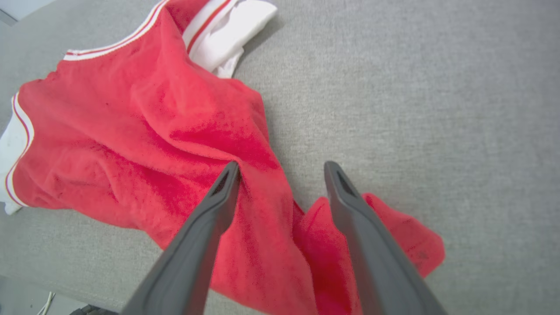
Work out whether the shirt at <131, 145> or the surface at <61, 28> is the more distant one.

The surface at <61, 28>.

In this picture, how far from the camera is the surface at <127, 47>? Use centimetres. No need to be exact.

23 centimetres.

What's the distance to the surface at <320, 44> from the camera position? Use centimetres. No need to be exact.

17 centimetres.

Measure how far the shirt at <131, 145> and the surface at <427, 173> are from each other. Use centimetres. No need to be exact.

20 centimetres.

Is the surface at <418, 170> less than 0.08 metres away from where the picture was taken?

No.

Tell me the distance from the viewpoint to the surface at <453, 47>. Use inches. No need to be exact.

6 inches.

